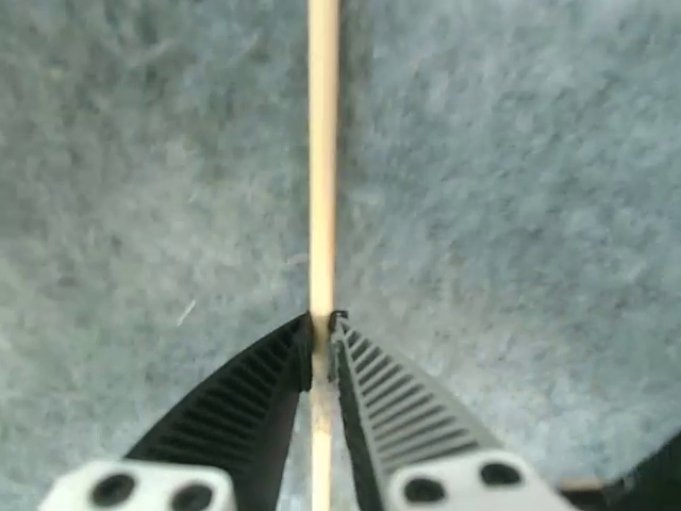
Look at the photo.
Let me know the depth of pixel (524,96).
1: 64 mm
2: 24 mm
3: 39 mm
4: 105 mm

4

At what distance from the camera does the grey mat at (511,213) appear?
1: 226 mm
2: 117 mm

2

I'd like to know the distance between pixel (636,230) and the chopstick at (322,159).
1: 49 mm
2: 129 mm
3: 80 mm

3

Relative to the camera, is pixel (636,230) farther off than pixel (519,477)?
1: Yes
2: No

1

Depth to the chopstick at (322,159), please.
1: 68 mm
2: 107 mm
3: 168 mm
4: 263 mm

2

